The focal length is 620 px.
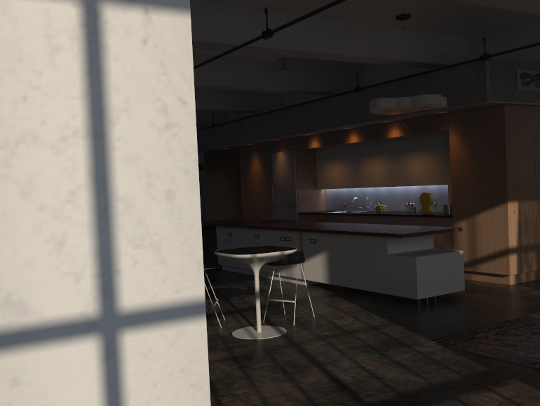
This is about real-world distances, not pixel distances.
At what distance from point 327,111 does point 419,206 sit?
8.39 feet

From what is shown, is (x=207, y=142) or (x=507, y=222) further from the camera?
(x=207, y=142)

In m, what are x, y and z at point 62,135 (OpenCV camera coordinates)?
(-0.38, -0.12, 1.14)

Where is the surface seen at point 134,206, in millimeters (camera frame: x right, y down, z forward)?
(-263, 6, 1208)

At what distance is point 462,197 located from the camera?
9.94 meters

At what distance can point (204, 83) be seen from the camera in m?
10.9

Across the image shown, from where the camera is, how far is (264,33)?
6.87 m

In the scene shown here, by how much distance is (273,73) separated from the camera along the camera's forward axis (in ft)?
38.2

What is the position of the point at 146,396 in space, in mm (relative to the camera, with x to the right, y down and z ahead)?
(-243, 380, 1219)

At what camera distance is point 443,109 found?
9552mm

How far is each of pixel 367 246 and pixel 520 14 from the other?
402 cm

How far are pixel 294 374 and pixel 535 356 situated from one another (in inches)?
86.4

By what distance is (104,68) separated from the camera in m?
1.18

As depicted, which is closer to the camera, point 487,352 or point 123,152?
point 123,152

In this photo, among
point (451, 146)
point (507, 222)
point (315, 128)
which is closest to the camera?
point (507, 222)

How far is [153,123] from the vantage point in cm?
123

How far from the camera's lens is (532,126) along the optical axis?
31.3 ft

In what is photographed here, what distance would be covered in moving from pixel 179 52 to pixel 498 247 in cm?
898

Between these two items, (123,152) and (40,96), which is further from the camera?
(123,152)

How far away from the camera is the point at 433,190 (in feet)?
37.8

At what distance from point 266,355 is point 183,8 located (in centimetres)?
520

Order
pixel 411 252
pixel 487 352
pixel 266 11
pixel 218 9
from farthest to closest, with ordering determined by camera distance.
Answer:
1. pixel 411 252
2. pixel 218 9
3. pixel 266 11
4. pixel 487 352

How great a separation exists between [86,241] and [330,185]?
12.7 meters
